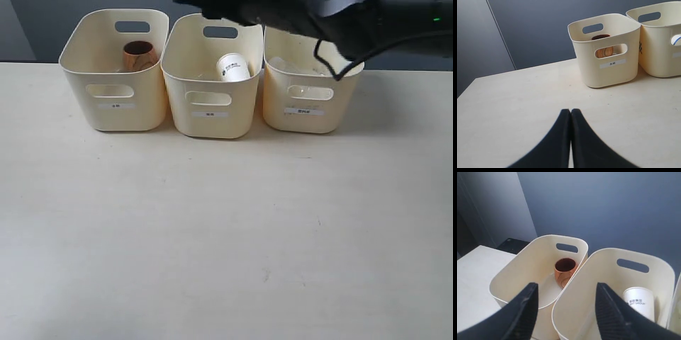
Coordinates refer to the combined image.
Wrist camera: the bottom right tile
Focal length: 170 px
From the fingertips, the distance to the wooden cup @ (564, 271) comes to 351 millimetres.
